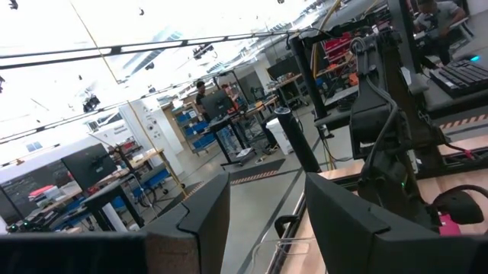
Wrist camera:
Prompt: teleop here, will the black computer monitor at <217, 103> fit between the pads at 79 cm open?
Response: yep

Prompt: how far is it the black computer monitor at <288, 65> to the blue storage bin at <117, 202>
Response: 460.9 cm

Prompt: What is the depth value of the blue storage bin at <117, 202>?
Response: 378.5 cm

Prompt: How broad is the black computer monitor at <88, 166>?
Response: 38.9 cm

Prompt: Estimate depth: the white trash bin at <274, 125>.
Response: 396.4 cm

